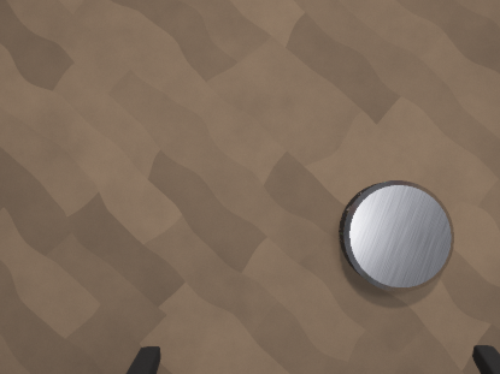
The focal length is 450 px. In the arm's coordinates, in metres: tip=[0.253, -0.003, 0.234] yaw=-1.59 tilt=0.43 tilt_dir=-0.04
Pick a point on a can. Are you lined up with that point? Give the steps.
Can: at (396, 236)
Spot straight below the gripper: (286, 252)
Offset right in the image ≈ 0.082 m
Offset up in the image ≈ 0.015 m
Image right, in the arm's axes = (cos(yaw), sin(yaw)) = (cos(-1.59), sin(-1.59)) = (-0.019, -1.000)
Image up, in the arm's axes = (-sin(yaw), cos(yaw)) = (1.000, -0.019)
Move = offset right · image right + offset up · image up = 0.082 · (-0.019, -1.000) + 0.015 · (1.000, -0.019) = (0.013, -0.082) m
Target = tip + move = (0.253, -0.003) + (0.013, -0.082) = (0.266, -0.085) m
Distance to move = √(0.013² + (-0.082)²) = 0.083 m
Lined up (within 0.02 m)? 0.083 ≥ 0.02, so no
